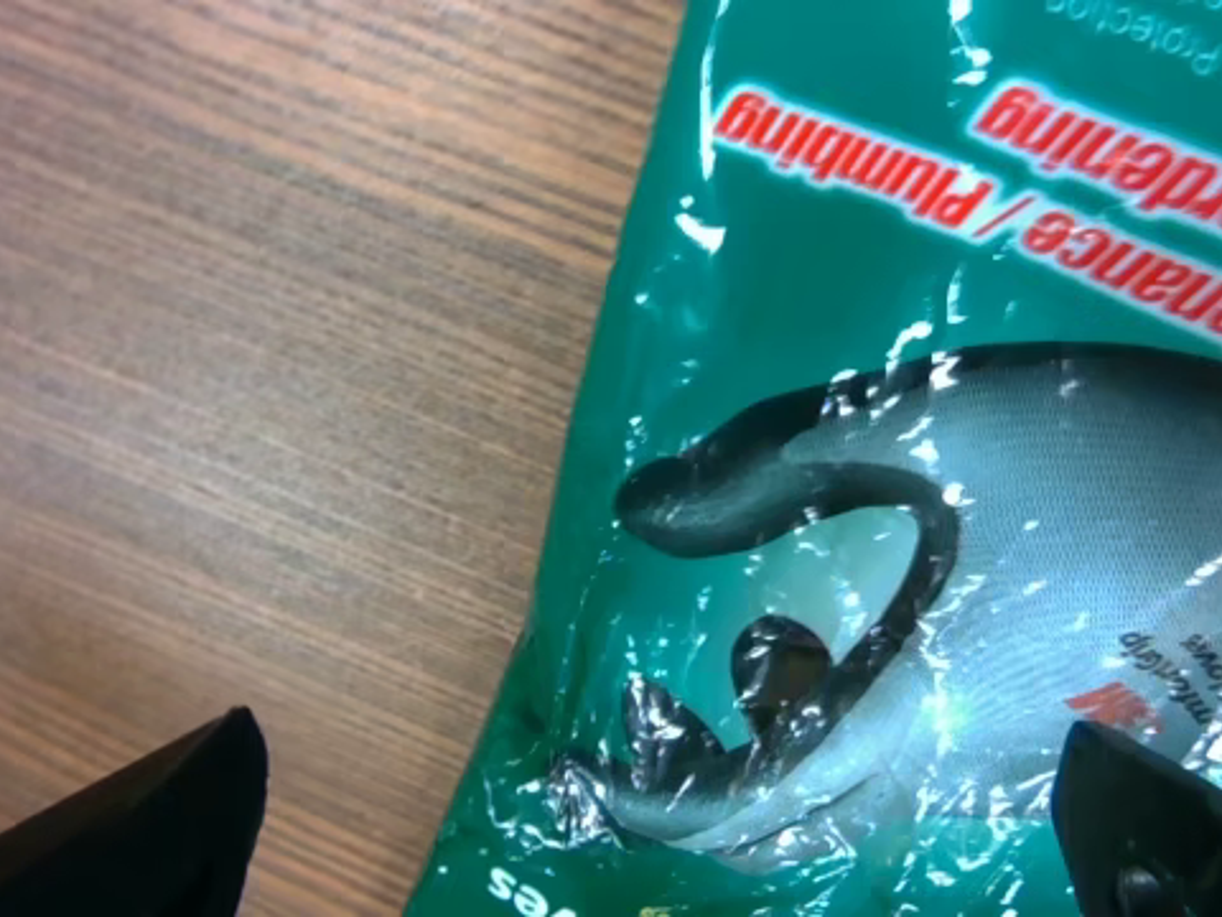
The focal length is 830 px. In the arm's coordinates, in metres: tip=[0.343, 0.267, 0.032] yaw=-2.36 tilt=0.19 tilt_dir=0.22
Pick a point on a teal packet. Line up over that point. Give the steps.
Teal packet: at (1019, 472)
Going straight down, the gripper lands at: (691, 625)
Gap right in the image ≈ 0.043 m
Gap up in the image ≈ 0.026 m
Image right, in the arm's axes = (cos(yaw), sin(yaw)) = (cos(-2.36), sin(-2.36)) = (-0.710, -0.704)
Image up, in the arm's axes = (-sin(yaw), cos(yaw)) = (0.704, -0.710)
Move = gap right × image right + gap up × image up = 0.043 × (-0.710, -0.704) + 0.026 × (0.704, -0.710) = (-0.012, -0.049) m
New position = tip + move = (0.343, 0.267) + (-0.012, -0.049) = (0.331, 0.218) m
Distance to move = √((-0.012)² + (-0.049)²) = 0.050 m
Lined up before moving (within 0.02 m)? 0.050 ≥ 0.02, so no
